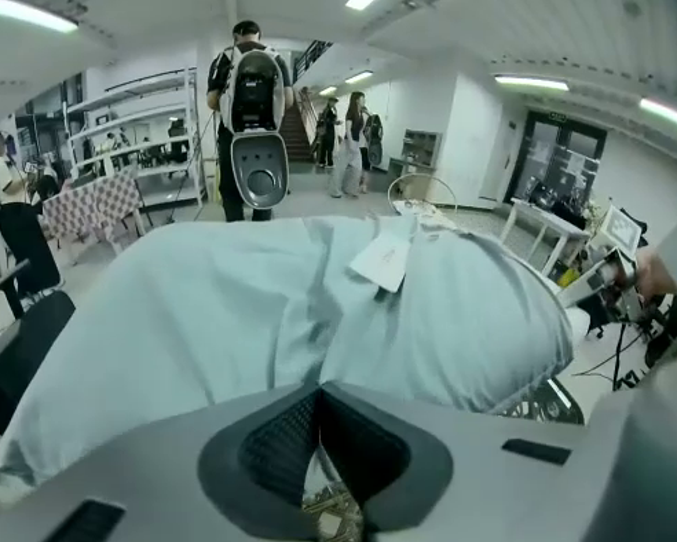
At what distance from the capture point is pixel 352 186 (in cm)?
342.7

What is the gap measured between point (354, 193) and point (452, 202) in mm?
2040

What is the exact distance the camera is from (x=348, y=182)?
11.129 feet

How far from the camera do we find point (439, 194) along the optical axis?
3680 mm

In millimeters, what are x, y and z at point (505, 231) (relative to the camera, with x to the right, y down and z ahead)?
(1560, -378, 1666)

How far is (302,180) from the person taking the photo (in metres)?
3.561

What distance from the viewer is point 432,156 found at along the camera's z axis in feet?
10.814

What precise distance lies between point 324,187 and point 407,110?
235.7 cm

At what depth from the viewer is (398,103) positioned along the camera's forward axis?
3684mm

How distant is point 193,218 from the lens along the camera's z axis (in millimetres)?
2269

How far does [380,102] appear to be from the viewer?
13.318 feet

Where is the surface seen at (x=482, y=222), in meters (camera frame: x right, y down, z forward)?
(2.685, -0.928, 3.470)

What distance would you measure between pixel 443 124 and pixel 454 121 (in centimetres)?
20.1

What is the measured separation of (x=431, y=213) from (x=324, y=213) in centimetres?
147.4

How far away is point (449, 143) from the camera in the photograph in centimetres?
313.1

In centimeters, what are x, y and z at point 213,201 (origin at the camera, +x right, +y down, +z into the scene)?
(-192.3, -111.4, 284.4)
